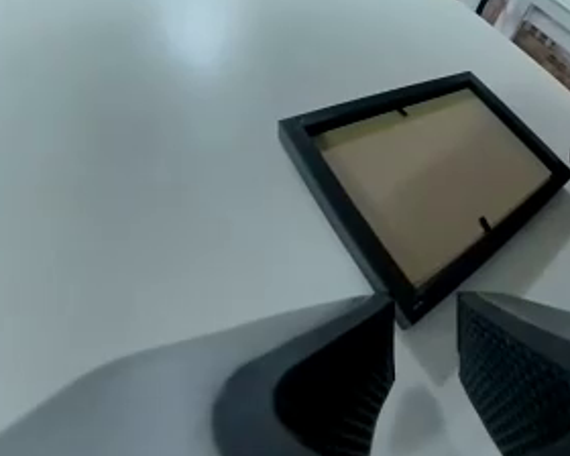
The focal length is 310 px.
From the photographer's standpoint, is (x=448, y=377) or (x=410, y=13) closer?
(x=448, y=377)

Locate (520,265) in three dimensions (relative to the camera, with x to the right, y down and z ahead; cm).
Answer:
(11.6, 2.7, 12.9)

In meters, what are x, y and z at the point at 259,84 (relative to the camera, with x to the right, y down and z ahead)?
(-0.021, -0.087, 0.188)

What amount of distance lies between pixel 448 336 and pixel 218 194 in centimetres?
12.2

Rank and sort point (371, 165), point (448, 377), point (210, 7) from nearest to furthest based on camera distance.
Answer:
point (448, 377), point (371, 165), point (210, 7)

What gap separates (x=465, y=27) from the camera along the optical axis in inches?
9.24

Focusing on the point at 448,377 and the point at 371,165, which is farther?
the point at 371,165

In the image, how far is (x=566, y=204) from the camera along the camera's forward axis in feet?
0.461

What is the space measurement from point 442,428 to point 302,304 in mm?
75

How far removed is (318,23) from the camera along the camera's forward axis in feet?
0.729

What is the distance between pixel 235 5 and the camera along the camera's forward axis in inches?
9.09

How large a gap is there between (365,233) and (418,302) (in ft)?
0.120

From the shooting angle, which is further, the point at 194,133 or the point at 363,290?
the point at 194,133

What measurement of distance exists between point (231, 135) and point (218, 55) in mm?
74

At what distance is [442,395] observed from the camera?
11.2 centimetres

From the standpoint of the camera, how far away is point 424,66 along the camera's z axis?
202mm

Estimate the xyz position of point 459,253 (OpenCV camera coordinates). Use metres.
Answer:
(0.078, 0.015, 0.129)

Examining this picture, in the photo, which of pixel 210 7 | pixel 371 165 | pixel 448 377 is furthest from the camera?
pixel 210 7

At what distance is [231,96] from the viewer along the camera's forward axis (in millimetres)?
182

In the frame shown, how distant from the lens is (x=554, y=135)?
17.0cm

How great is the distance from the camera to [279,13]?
0.744 feet

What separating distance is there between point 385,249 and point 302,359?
64mm

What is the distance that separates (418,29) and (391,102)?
0.448 ft
